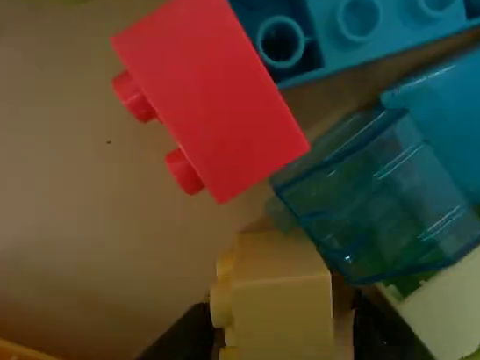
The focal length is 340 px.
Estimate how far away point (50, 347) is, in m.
0.093
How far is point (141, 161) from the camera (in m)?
0.087
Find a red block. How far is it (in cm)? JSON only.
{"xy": [212, 86], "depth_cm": 5.5}
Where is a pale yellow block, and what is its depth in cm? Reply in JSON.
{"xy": [282, 333], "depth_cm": 6.4}
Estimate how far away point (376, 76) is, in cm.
8.9
